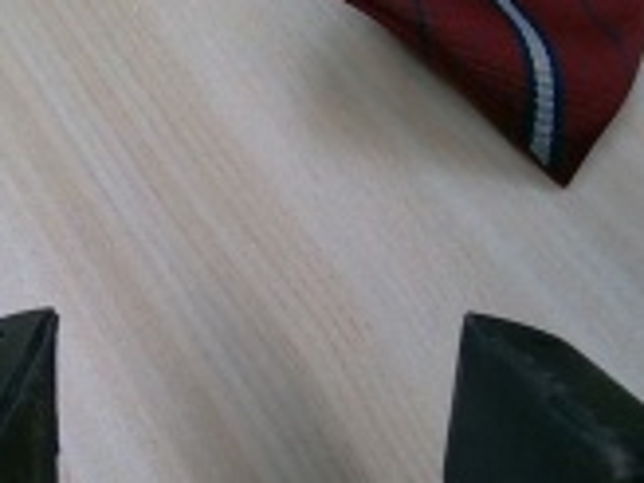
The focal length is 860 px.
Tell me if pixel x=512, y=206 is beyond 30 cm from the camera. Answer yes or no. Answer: No.
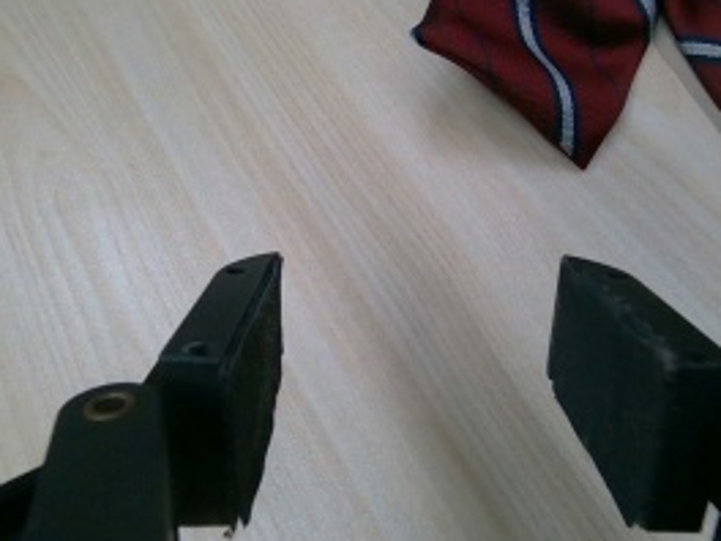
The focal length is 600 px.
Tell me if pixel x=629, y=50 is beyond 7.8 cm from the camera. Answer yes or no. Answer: Yes.
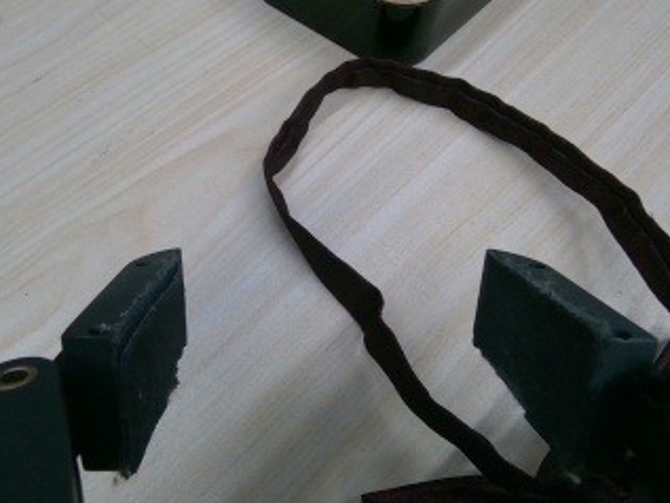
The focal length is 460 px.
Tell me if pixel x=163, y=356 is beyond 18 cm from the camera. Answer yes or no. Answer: No.
